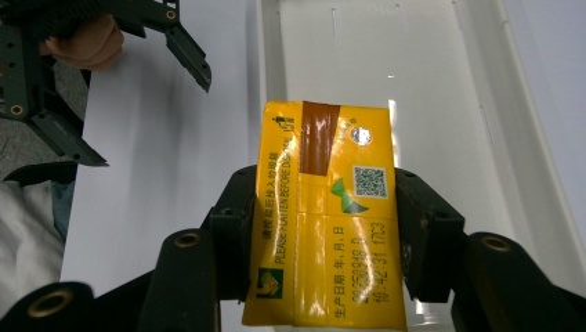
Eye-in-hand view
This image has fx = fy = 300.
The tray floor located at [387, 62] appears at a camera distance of 0.282 m.
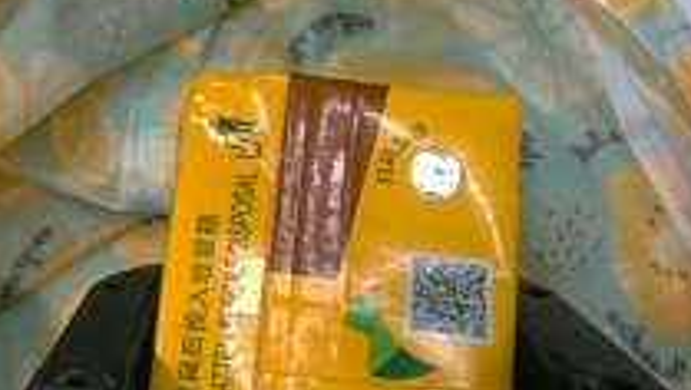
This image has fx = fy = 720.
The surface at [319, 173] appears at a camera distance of 0.070 m.
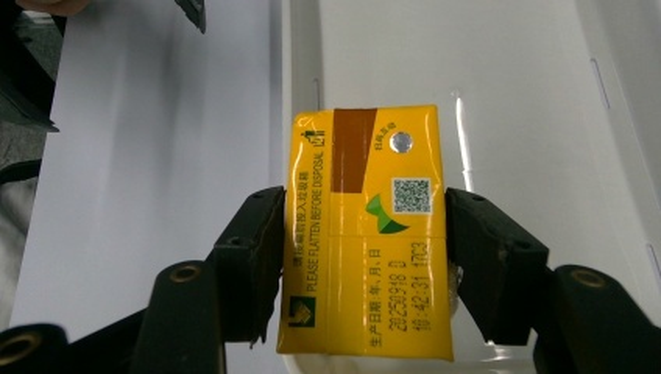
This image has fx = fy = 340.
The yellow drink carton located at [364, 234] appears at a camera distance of 0.084 m.
